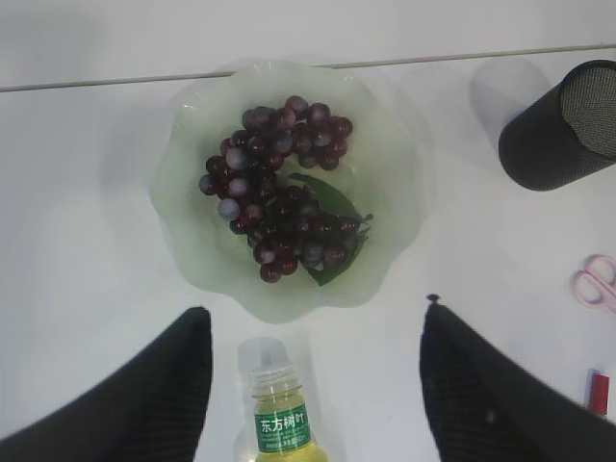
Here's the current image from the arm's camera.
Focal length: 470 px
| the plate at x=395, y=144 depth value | 409 mm |
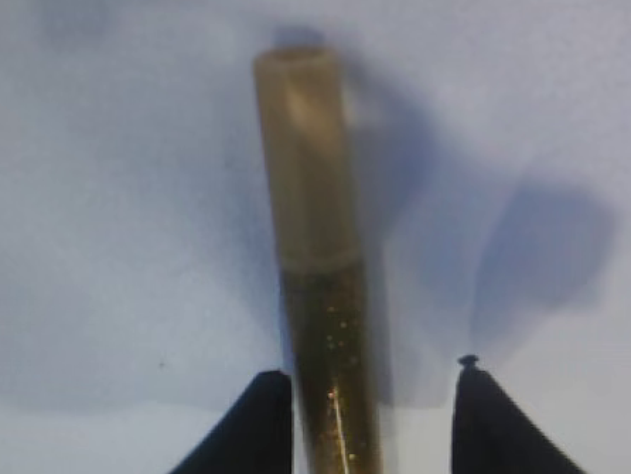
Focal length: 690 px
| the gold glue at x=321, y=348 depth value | 113 mm |
